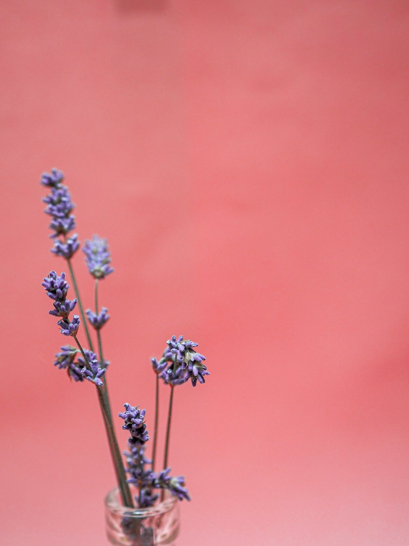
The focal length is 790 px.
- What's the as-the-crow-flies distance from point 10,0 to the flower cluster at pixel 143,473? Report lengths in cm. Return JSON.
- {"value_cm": 30.8}
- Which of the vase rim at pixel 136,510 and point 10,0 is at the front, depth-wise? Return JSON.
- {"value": "vase rim at pixel 136,510"}
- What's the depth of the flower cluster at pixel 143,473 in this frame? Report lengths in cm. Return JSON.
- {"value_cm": 32.7}
